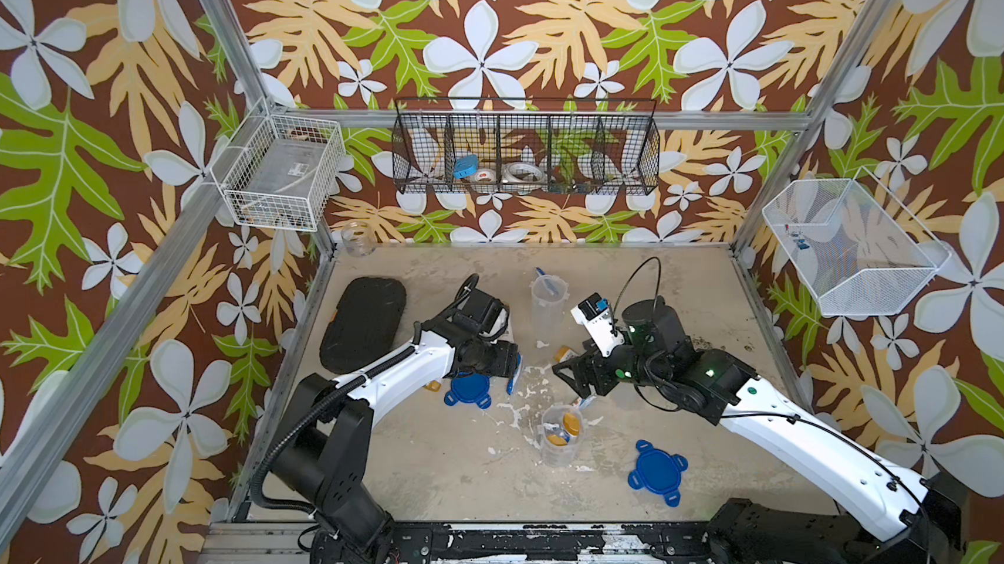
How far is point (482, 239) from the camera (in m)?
1.272
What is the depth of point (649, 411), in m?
0.929
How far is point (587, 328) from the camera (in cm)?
66.5
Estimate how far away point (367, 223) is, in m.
1.208
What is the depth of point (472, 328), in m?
0.705
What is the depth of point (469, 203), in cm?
115.5
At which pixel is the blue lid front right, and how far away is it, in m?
(659, 471), 0.840 m
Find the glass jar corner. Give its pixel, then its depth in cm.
(359, 238), 124.7 cm
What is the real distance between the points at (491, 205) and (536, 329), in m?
0.364
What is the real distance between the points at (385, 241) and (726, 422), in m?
1.029
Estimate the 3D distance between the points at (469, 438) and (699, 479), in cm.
46.0
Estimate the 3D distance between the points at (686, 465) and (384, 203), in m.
0.957
